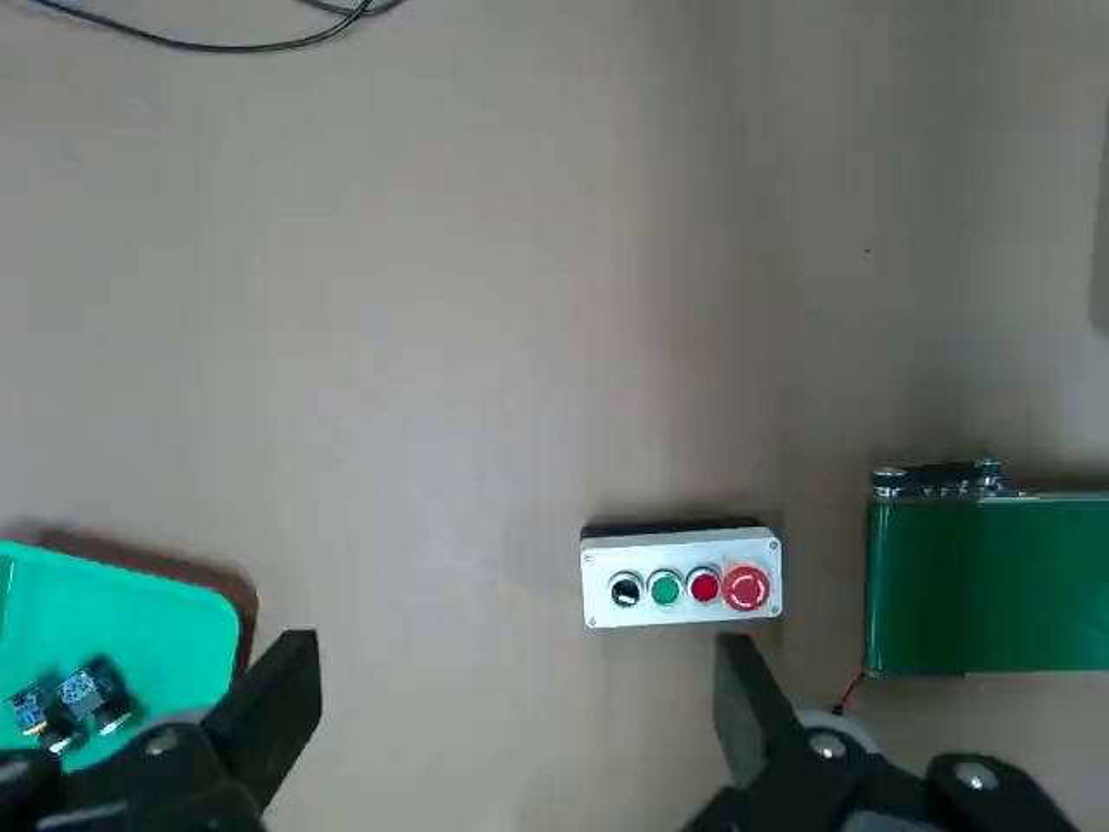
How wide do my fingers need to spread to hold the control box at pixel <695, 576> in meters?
0.077 m
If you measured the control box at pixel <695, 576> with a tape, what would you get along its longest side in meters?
0.168 m
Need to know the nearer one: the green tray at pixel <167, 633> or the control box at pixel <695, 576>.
the control box
